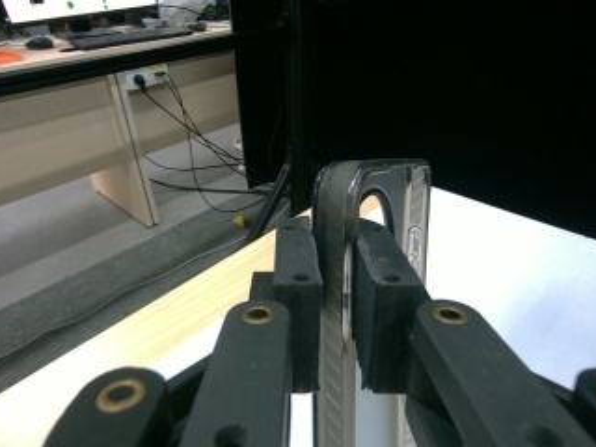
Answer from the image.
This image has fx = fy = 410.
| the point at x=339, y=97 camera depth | 137 centimetres |
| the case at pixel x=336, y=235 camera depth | 10 centimetres |
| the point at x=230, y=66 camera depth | 173 centimetres |
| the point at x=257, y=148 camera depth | 161 centimetres |
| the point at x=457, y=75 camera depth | 106 centimetres |
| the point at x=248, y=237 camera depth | 166 centimetres |
